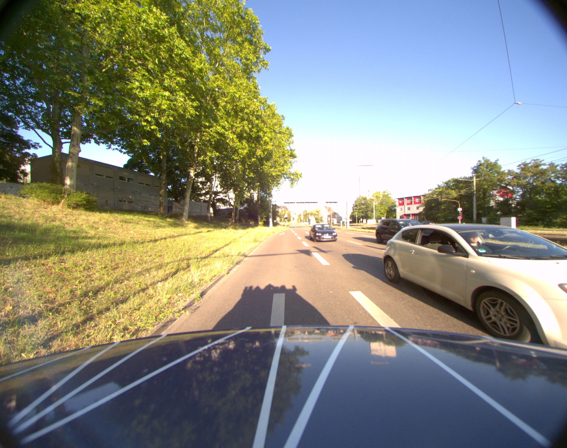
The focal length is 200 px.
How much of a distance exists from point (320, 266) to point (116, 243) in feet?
27.6

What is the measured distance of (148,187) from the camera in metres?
29.1

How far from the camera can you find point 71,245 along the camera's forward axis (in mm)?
6512

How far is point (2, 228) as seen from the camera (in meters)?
6.18

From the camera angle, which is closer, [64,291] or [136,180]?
[64,291]

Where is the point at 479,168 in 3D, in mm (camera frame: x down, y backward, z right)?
(-12623, -43758, 42820)

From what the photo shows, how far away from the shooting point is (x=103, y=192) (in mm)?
23898

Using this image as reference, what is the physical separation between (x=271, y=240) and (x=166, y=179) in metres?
23.8

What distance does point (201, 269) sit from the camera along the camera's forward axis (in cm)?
670

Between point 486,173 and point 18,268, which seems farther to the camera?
point 486,173

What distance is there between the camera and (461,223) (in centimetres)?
4572

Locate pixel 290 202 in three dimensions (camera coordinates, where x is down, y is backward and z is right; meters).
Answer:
(-5.01, -41.85, 1.26)

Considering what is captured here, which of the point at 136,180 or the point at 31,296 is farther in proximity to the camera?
the point at 136,180

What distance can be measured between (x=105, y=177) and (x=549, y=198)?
2489 inches

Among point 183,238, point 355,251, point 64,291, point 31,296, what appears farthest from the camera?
point 183,238

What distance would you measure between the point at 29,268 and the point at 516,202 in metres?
58.9

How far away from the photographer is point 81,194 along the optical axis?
11426 mm

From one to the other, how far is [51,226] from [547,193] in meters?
64.2

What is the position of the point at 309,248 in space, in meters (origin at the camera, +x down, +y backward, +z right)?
(1.43, -12.76, 1.60)

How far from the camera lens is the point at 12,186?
16895 millimetres

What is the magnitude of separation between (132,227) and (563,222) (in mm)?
52381

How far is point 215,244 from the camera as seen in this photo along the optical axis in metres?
13.6

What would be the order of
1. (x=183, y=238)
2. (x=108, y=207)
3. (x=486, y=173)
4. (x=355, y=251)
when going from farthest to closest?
(x=486, y=173), (x=108, y=207), (x=183, y=238), (x=355, y=251)
